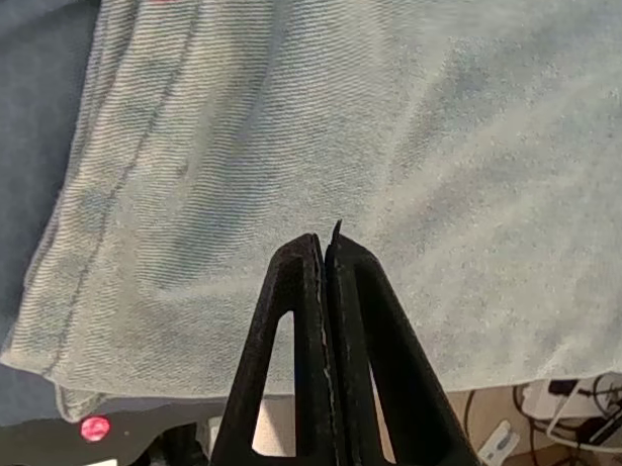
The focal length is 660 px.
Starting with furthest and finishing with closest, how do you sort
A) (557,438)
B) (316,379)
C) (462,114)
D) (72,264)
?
(557,438), (462,114), (72,264), (316,379)

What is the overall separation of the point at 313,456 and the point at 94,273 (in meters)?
0.135

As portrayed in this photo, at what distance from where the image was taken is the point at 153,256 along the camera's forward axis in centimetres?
20.9

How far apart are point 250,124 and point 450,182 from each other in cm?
8.4

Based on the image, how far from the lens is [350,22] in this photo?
0.705ft

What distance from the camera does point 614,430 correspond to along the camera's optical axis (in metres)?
1.261

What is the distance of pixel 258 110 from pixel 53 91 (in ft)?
0.205

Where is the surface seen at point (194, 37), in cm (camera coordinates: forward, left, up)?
(19.1, 3.4, 5.6)

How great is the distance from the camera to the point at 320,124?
0.218 m

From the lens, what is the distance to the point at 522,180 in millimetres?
265

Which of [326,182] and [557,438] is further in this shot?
[557,438]

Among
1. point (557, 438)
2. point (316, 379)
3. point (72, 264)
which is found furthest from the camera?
point (557, 438)

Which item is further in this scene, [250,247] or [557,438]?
[557,438]

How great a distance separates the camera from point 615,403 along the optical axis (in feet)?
4.163

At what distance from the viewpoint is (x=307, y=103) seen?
214mm

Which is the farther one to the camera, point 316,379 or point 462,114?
point 462,114

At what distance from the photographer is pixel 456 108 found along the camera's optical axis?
0.799 ft

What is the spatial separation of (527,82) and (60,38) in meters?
0.166

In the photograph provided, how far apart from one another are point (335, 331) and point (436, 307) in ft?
0.565

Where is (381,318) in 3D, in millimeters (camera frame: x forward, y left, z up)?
(108, -11, -14)

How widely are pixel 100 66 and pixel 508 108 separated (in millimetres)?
148

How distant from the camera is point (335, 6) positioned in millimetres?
211

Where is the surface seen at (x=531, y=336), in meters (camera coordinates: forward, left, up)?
(0.289, -0.095, -0.045)
